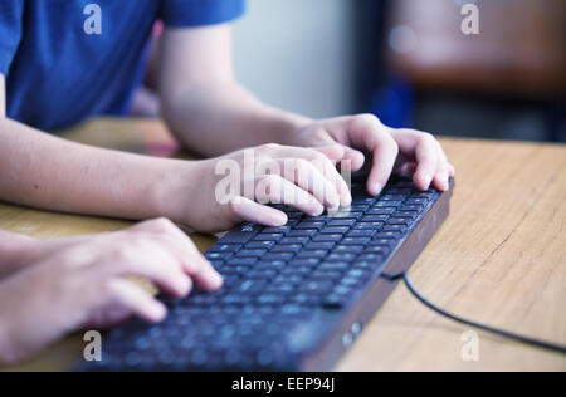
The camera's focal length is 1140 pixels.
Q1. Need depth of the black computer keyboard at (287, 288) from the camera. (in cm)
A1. Maybe 85.1 cm.

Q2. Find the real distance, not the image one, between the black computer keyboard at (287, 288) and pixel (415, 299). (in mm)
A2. My estimate is 115 mm.

